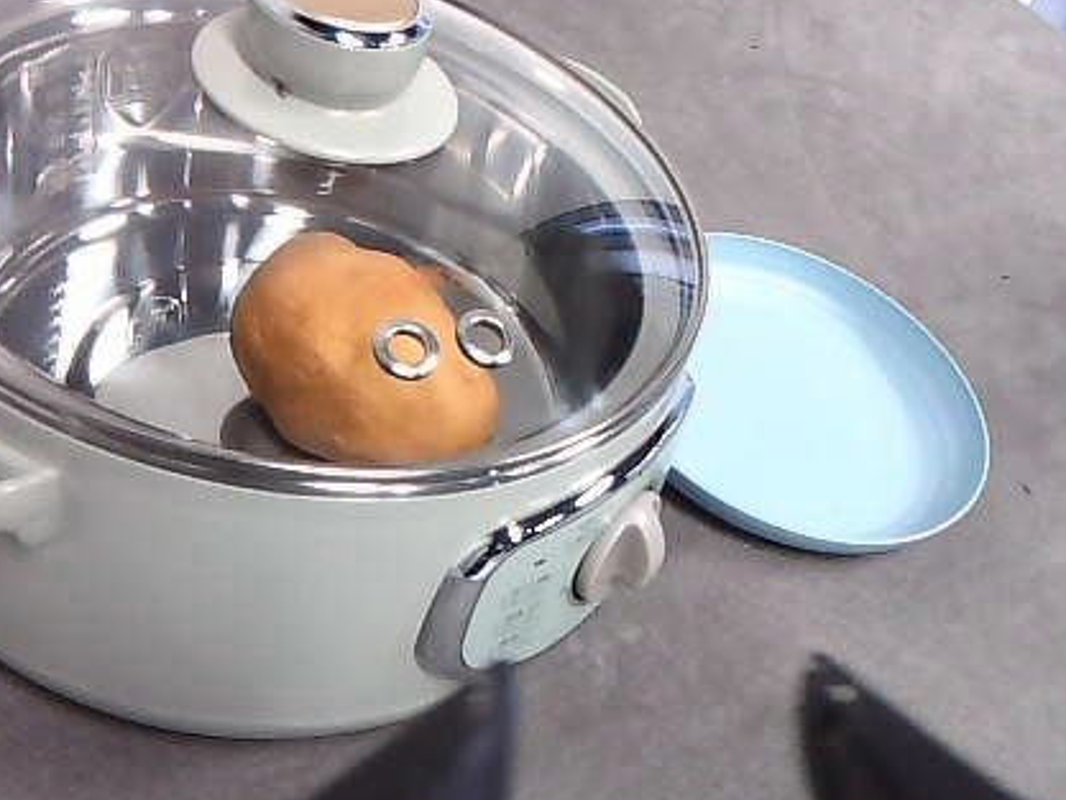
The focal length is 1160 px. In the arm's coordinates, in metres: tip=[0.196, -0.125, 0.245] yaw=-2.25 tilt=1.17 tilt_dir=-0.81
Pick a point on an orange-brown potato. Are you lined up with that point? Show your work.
Orange-brown potato: pixel (361, 348)
Where the gripper would land, going straight down: below the image
Error right in the image ≈ -0.052 m
Error up in the image ≈ 0.189 m
Image right, in the arm's axes = (cos(yaw), sin(yaw)) = (cos(-2.25), sin(-2.25)) = (-0.628, -0.778)
Image up, in the arm's axes = (-sin(yaw), cos(yaw)) = (0.778, -0.628)
Move = error right × image right + error up × image up = -0.052 × (-0.628, -0.778) + 0.189 × (0.778, -0.628) = (0.180, -0.078) m
Goal = tip + move = (0.196, -0.125) + (0.180, -0.078) = (0.376, -0.203) m
Distance to move = √(0.180² + (-0.078)²) = 0.196 m
Lined up (within 0.02 m)? 0.196 ≥ 0.02, so no
